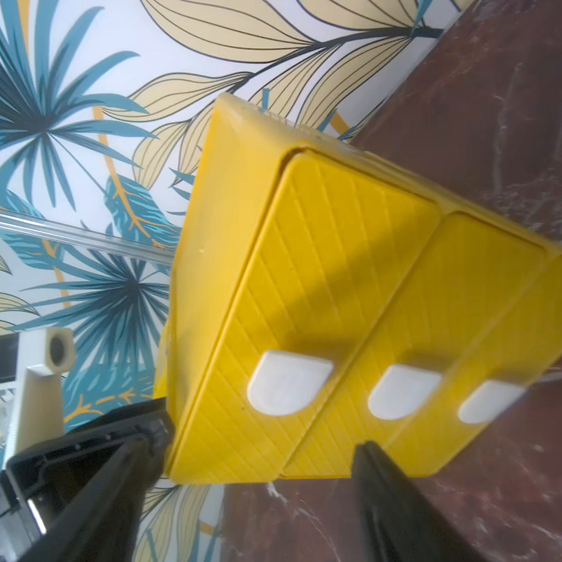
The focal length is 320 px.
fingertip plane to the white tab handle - 1.9 inches
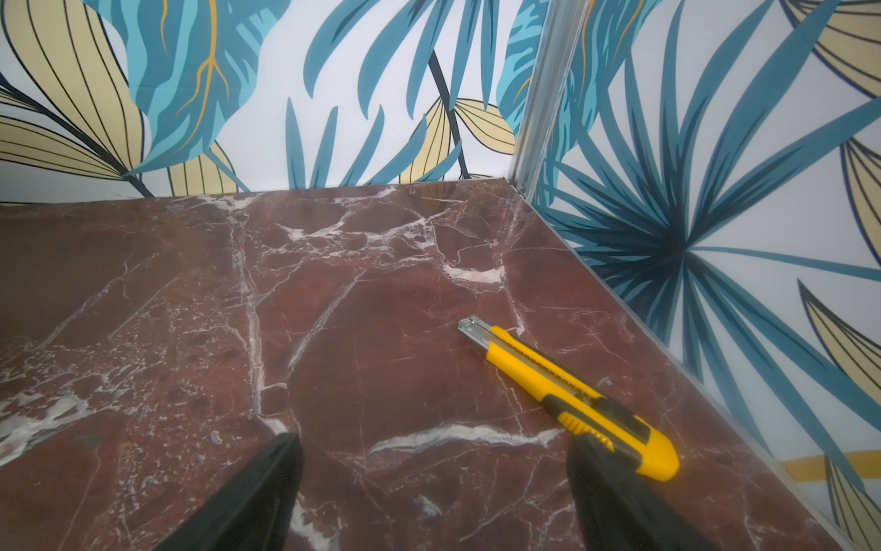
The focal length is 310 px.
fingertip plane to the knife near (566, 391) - 3.8 inches
